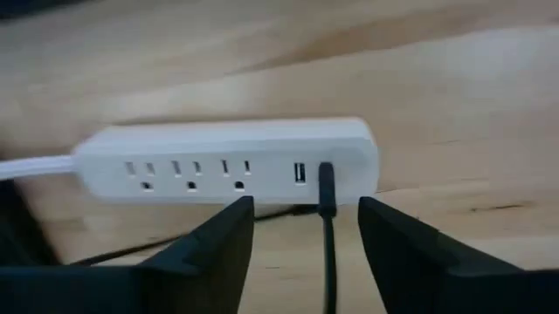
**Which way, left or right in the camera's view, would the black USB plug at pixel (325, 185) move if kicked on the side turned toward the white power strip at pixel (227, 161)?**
right

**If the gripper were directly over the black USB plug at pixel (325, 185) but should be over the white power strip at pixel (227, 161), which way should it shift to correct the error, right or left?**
left

